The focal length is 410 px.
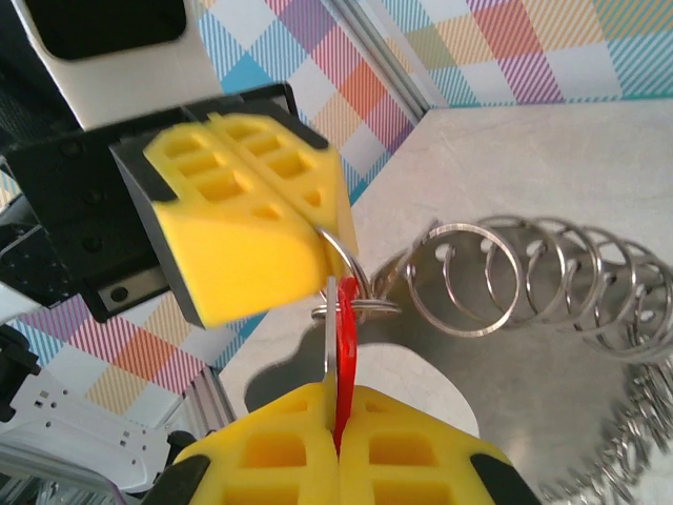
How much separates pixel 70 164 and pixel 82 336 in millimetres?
741

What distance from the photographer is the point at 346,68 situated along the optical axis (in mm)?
837

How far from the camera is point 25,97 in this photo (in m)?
0.169

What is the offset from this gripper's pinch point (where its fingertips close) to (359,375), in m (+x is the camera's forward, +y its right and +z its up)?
(0.477, 0.037, -0.132)

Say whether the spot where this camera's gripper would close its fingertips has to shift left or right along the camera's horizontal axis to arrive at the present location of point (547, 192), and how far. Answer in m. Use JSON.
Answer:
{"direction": "right", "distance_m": 0.283}

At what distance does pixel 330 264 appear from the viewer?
3.54 inches

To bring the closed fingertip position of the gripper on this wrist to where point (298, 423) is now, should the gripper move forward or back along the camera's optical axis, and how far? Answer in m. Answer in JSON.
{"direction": "back", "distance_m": 0.019}

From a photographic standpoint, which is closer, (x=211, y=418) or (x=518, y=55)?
(x=518, y=55)

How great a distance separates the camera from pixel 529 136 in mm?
628

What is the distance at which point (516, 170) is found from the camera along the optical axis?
600mm

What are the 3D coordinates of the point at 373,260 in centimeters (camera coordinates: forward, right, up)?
(69.9, 7.1, -1.1)

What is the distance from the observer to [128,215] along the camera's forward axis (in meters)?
0.136

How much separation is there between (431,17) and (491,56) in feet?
0.395

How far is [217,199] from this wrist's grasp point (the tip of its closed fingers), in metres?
0.056

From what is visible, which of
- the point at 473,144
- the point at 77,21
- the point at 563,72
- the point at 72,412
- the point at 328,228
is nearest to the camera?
the point at 328,228

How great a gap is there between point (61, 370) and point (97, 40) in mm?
790

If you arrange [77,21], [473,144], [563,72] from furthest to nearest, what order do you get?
[473,144], [563,72], [77,21]

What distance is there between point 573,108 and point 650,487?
497mm

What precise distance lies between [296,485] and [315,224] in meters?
0.051

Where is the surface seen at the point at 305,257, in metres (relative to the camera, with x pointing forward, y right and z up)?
(0.087, -0.005, -0.001)

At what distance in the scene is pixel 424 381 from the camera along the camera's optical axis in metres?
0.495

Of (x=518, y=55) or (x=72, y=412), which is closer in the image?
(x=72, y=412)

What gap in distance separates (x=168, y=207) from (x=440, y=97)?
871 millimetres

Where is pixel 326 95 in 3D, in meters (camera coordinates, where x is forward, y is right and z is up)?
(0.831, -0.010, 0.320)

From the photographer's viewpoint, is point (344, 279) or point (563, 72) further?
point (563, 72)

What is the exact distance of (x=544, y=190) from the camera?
0.546m

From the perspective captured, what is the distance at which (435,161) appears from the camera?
752 millimetres
